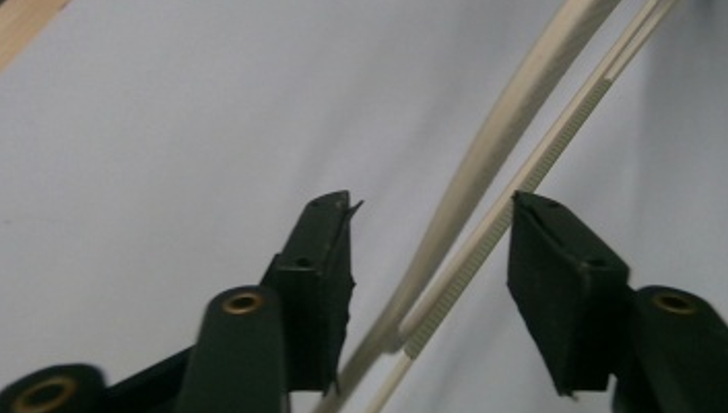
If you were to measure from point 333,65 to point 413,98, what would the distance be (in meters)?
0.062

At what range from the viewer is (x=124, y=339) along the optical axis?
0.754 ft

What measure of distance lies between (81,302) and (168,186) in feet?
0.249

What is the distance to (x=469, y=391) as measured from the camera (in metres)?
0.197

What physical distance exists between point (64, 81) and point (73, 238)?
13.0cm

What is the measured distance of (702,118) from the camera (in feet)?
0.793

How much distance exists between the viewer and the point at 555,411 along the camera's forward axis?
0.188 m

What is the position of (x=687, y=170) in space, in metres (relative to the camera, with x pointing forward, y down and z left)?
(0.229, -0.019, -0.173)

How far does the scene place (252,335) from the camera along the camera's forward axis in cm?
6.5

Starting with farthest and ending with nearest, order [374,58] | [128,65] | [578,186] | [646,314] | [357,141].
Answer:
[128,65] → [374,58] → [357,141] → [578,186] → [646,314]

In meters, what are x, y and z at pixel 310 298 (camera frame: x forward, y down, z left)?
(0.076, 0.016, 0.009)

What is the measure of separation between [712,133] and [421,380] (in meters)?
0.209

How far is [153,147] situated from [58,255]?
0.080 meters

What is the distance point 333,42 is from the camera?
0.307m

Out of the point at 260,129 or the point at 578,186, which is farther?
the point at 260,129

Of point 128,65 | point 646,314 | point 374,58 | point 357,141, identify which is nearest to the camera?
point 646,314

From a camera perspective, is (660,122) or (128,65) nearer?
(660,122)

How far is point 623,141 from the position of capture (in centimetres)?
24.3

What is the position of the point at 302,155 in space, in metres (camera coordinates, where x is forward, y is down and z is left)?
(0.267, -0.030, 0.036)

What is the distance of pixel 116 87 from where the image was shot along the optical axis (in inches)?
12.32

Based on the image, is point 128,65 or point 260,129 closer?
point 260,129

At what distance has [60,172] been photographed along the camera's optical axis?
285mm

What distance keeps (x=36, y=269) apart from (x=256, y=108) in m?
0.154
